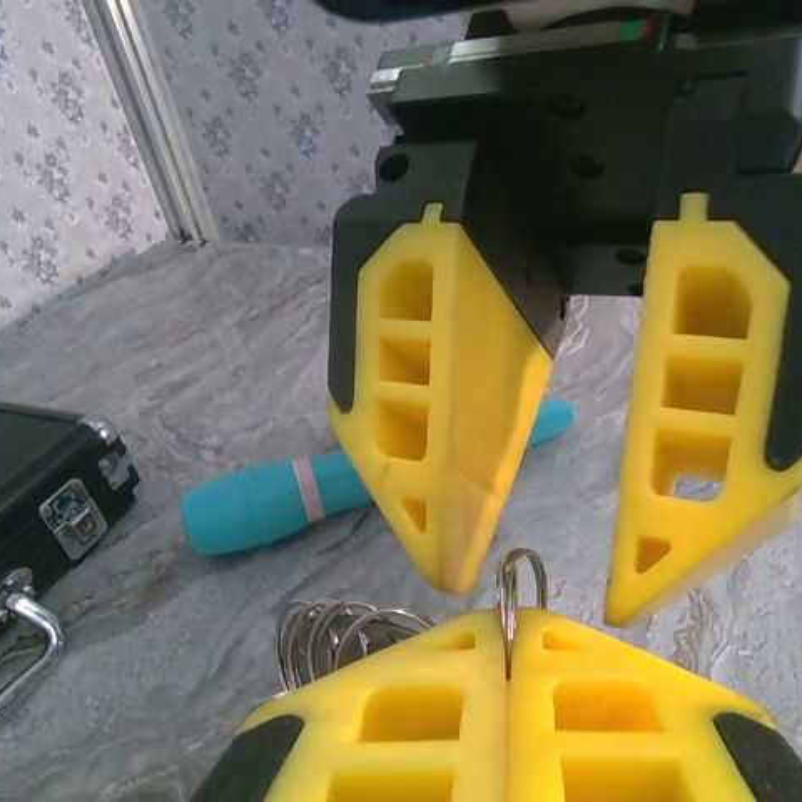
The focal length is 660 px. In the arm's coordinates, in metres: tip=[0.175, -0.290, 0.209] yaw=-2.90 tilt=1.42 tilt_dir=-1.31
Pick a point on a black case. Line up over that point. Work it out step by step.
Black case: at (19, 477)
Going straight down, the gripper lands: below the image
Gap right in the image: about -0.263 m
Gap up in the image: about 0.196 m
Image right, in the arm's axes = (cos(yaw), sin(yaw)) = (cos(-2.90), sin(-2.90)) = (-0.971, -0.239)
Image up, in the arm's axes = (-sin(yaw), cos(yaw)) = (0.239, -0.971)
Move = gap right * image right + gap up * image up = -0.263 * (-0.971, -0.239) + 0.196 * (0.239, -0.971) = (0.302, -0.127) m
Target = tip + move = (0.175, -0.290) + (0.302, -0.127) = (0.477, -0.417) m
Length of the move = sqrt(0.302^2 + (-0.127)^2) = 0.328 m
Lined up before the move (within 0.02 m)? 0.328 >= 0.02, so no
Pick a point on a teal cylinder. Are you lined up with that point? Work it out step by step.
Teal cylinder: at (286, 500)
Going straight down, the gripper lands: below the image
Gap right in the image: about -0.130 m
Gap up in the image: about 0.203 m
Image right, in the arm's axes = (cos(yaw), sin(yaw)) = (cos(-2.90), sin(-2.90)) = (-0.971, -0.239)
Image up, in the arm's axes = (-sin(yaw), cos(yaw)) = (0.239, -0.971)
Move = gap right * image right + gap up * image up = -0.130 * (-0.971, -0.239) + 0.203 * (0.239, -0.971) = (0.175, -0.166) m
Target = tip + move = (0.175, -0.290) + (0.175, -0.166) = (0.350, -0.456) m
Length of the move = sqrt(0.175^2 + (-0.166)^2) = 0.241 m
Lined up (within 0.02 m)? 0.241 >= 0.02, so no
